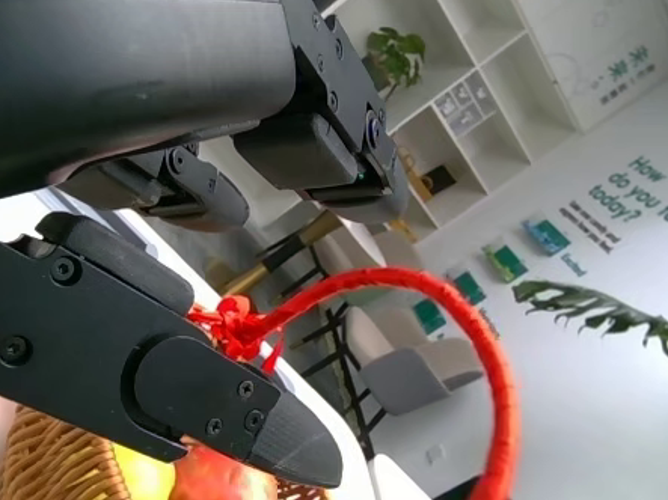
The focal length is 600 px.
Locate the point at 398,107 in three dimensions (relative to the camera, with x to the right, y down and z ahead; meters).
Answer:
(0.399, -0.893, 3.823)

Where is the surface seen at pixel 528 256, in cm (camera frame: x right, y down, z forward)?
(109.9, 4.1, 349.6)

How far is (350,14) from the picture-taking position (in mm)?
3664

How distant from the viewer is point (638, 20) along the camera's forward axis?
140.18 inches

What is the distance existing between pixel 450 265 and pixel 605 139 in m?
1.178

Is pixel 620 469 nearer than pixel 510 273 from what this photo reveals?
Yes

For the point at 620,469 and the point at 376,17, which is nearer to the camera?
the point at 620,469

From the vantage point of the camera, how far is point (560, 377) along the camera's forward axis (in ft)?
9.531

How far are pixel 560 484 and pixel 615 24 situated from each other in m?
2.564

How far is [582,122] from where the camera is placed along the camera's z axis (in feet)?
12.563

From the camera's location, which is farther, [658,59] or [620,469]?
[658,59]

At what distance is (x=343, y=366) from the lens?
326.2 centimetres

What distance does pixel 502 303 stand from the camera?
340.2 cm

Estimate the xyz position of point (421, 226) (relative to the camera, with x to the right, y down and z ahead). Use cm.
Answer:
(60.1, -16.1, 423.7)

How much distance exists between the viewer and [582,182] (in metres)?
3.601

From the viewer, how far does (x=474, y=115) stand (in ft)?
12.845

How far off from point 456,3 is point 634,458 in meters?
2.627

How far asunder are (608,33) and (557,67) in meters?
0.317

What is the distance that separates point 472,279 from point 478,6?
5.332 feet

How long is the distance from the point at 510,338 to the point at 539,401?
0.414m

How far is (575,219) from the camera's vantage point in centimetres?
346.6
